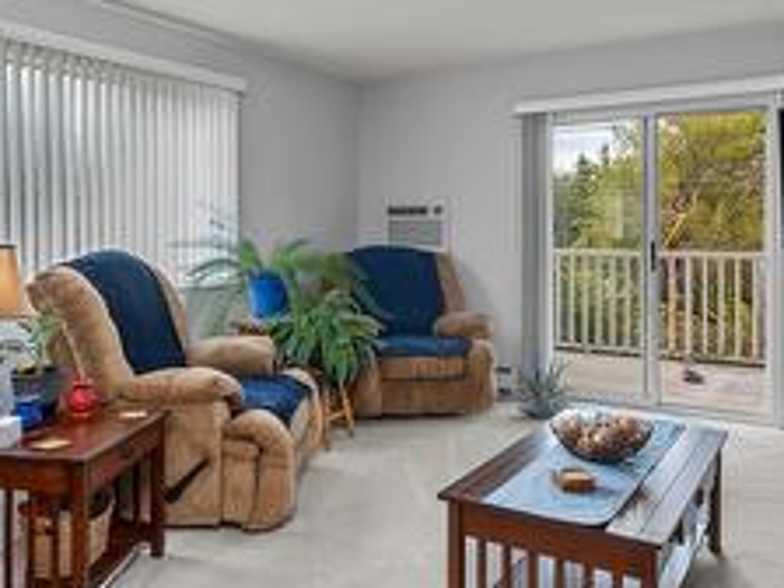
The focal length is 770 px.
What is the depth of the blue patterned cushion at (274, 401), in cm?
331.2
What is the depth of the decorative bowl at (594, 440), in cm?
243.0
